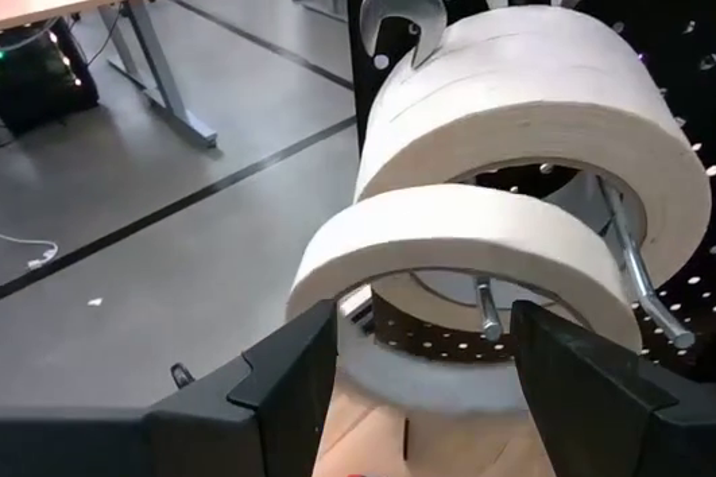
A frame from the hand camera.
Operator: Along the direction of approach, how far does the wide white tape roll at (537, 109) lie ahead of the tips?
Robot: 2.4 cm
Operator: how far r the fingers from the thin white tape roll at (456, 243)
A. 2.5 cm
B. 1.2 cm
Robot: A.
Operator: In the wrist camera image, what side-to-side and up-down translation aligns the tool tip with the wide white tape roll at (537, 109)?
A. left 2.8 cm and up 5.0 cm
B. left 2.8 cm and down 5.0 cm
C. right 2.8 cm and up 5.0 cm
D. right 2.8 cm and down 5.0 cm
Robot: C.
